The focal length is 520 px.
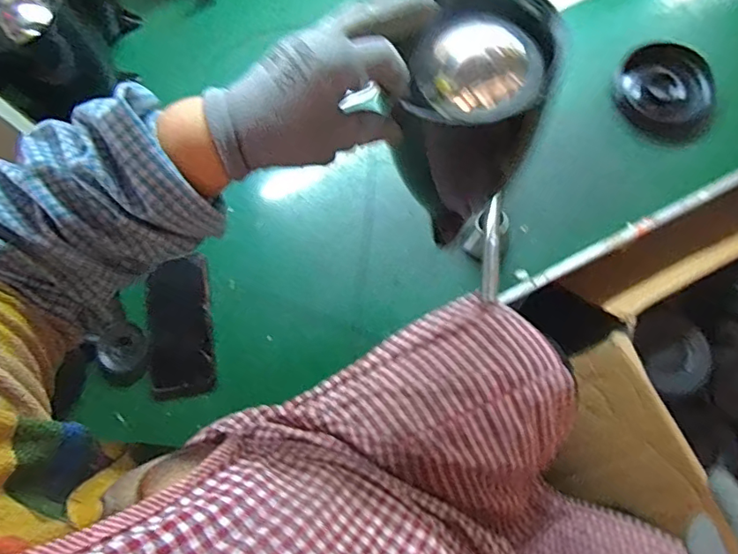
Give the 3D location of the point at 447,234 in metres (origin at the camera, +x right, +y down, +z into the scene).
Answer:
(0.076, -0.041, 0.501)

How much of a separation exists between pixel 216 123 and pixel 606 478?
0.653 m

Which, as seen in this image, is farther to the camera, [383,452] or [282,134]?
[383,452]

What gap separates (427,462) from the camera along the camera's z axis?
488mm

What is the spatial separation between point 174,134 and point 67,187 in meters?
0.070

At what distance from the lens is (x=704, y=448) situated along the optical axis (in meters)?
0.721

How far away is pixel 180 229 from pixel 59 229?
0.068 meters

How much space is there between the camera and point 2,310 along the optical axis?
30.2 cm

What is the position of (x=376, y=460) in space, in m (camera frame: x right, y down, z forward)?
(0.008, 0.174, 0.490)

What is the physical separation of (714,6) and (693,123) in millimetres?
219

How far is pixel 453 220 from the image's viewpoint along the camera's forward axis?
494mm

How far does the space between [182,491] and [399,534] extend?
0.154 meters

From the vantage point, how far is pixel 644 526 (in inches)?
21.60

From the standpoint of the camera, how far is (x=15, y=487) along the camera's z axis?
0.838 feet

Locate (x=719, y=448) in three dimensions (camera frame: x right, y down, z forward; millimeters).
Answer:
(487, 239, 715)

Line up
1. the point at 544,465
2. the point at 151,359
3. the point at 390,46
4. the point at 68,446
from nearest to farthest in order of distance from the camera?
1. the point at 68,446
2. the point at 390,46
3. the point at 544,465
4. the point at 151,359

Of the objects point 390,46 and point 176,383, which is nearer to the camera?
point 390,46

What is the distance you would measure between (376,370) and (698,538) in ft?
1.052

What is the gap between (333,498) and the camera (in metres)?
0.350

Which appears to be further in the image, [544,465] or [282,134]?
[544,465]

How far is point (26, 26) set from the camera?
1.920 feet

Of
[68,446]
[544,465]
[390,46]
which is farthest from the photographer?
[544,465]

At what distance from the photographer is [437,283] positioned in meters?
0.652
